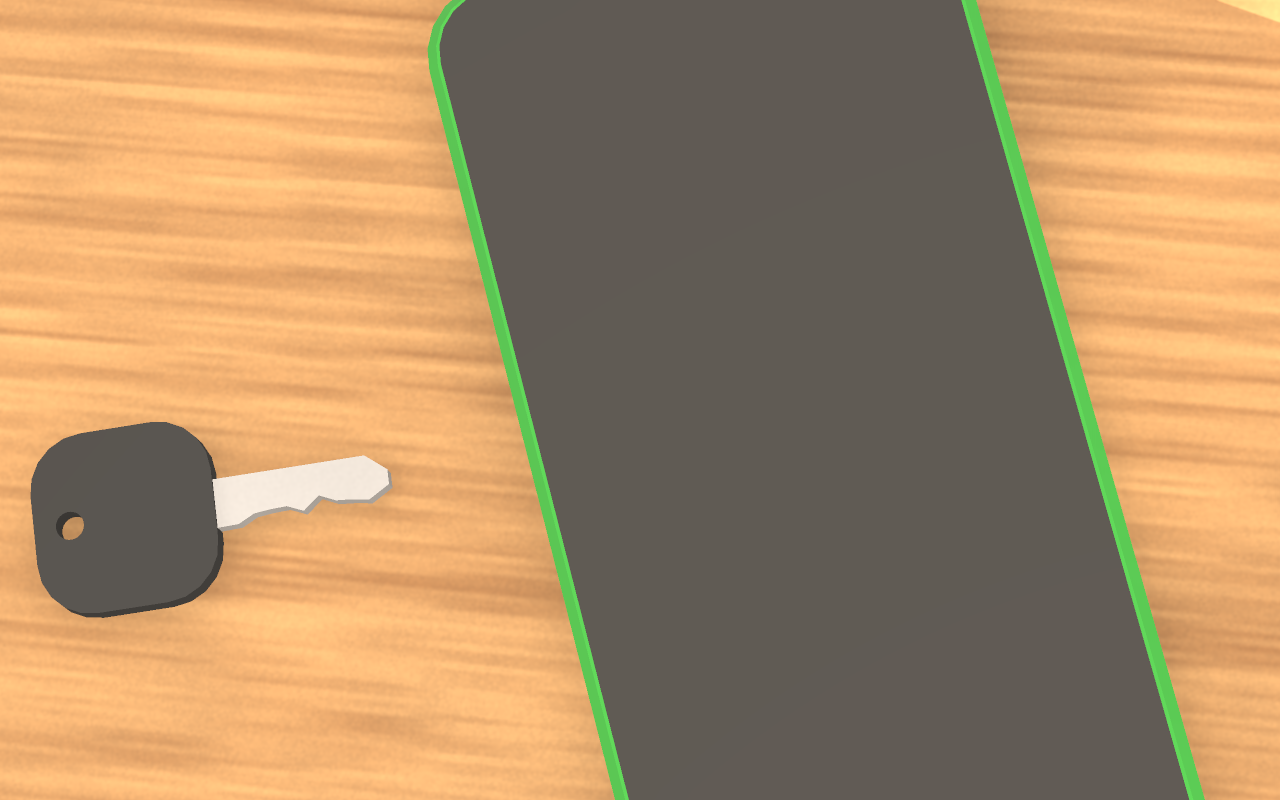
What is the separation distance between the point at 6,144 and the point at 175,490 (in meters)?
0.06

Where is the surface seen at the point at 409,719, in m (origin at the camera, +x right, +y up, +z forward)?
(-0.032, -0.044, 0.686)

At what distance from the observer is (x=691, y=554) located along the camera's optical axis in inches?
26.68

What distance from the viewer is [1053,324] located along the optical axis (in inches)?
26.68

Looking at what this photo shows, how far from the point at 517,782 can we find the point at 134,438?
2.87 inches

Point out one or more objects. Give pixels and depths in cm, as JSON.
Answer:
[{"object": "key", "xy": [161, 513], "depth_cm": 69.4}]

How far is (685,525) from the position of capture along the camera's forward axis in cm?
67.9

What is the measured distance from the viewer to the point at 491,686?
27.00 inches

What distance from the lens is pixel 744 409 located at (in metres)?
0.68

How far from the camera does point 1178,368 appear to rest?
0.68 meters

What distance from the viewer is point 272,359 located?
2.300ft

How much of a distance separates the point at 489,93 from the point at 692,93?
2.9cm

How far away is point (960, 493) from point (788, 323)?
0.111 feet

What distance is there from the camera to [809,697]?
67.1 centimetres

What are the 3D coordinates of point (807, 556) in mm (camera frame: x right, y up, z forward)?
(23, -21, 675)
